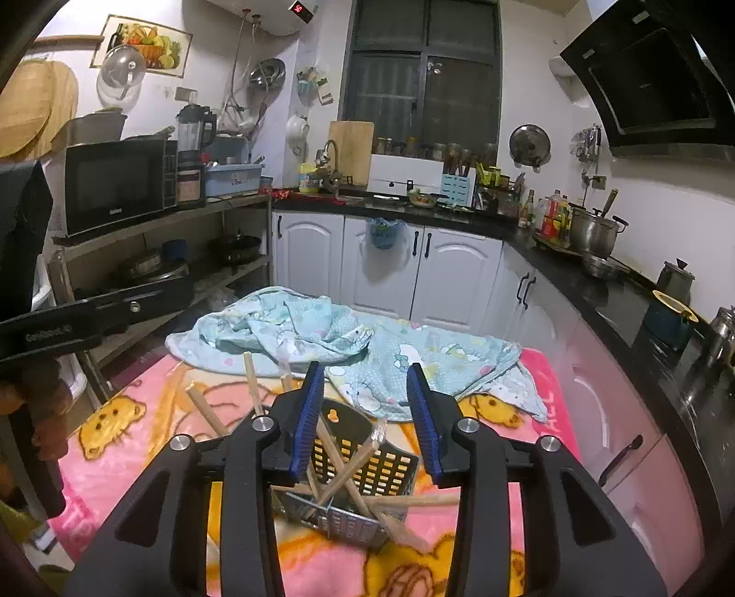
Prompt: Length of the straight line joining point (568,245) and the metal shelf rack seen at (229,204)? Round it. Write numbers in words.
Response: One hundred forty-five centimetres

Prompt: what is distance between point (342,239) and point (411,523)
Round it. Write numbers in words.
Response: One hundred thirty-five centimetres

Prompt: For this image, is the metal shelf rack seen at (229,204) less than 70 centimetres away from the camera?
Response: Nope

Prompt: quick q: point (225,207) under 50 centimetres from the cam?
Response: Nope

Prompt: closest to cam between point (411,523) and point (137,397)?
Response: Point (411,523)

